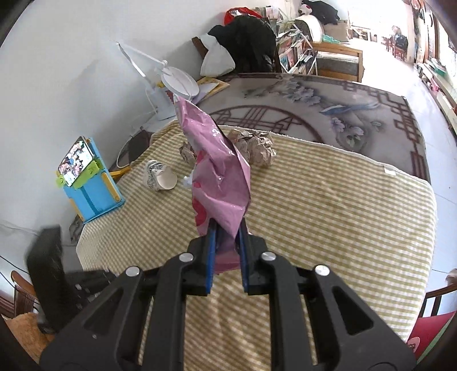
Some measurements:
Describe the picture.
A dark gripper reaches over a wood-grain table with a pinkish-purple item between its fingers, while a blue stand, a lamp and a few small objects sit near the left edge and a chair stands behind.

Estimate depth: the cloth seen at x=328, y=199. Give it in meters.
0.240 m

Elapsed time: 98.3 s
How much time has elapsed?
The elapsed time is 98.3 s.

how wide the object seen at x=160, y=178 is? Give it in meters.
0.062 m

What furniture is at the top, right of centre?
Chair

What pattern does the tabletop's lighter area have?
It has a fine, streaky wood grain.

